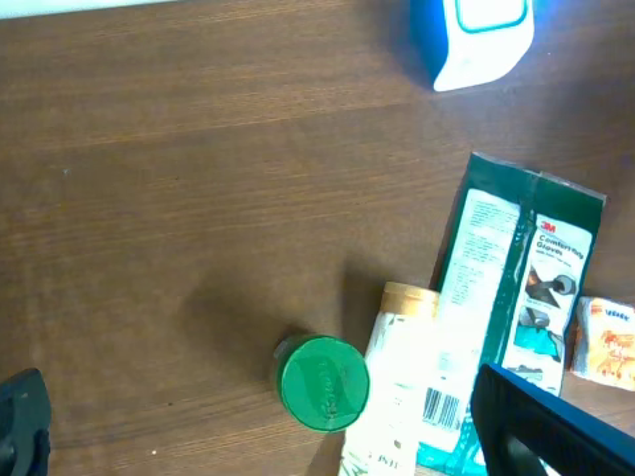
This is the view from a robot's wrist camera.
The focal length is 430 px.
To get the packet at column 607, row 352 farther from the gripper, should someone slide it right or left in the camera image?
right
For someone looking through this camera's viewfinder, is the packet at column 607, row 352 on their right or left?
right
